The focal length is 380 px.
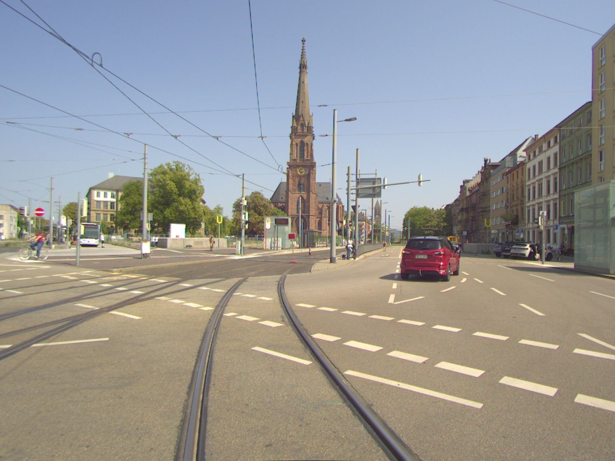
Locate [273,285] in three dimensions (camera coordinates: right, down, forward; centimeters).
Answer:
(-99, 153, 1098)

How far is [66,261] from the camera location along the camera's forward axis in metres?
18.2

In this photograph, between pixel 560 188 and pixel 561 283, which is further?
pixel 560 188

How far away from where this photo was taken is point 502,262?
20883mm

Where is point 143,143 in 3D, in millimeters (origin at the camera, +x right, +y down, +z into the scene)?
(-11487, -5879, 26729)

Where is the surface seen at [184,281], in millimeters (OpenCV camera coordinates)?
(-3790, 1513, 11662)

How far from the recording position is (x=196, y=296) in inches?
349

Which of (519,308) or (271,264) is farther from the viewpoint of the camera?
(271,264)

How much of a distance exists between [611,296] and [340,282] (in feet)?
23.5

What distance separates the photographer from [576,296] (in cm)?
946

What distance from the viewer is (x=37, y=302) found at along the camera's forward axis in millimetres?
7832

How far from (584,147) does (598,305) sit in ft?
148

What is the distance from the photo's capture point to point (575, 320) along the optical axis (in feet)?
21.5

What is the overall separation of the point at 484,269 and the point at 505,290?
6508 millimetres

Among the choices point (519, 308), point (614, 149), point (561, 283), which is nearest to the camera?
point (519, 308)

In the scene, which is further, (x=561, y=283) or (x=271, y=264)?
(x=271, y=264)

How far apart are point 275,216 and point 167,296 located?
116 ft

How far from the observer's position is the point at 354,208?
32.8 metres

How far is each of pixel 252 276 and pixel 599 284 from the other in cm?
1150

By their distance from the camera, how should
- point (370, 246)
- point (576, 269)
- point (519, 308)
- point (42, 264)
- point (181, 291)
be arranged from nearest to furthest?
1. point (519, 308)
2. point (181, 291)
3. point (42, 264)
4. point (576, 269)
5. point (370, 246)

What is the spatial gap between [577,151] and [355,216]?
3170 centimetres

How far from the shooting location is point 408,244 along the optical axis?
13.6m

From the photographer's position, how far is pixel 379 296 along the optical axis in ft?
29.4
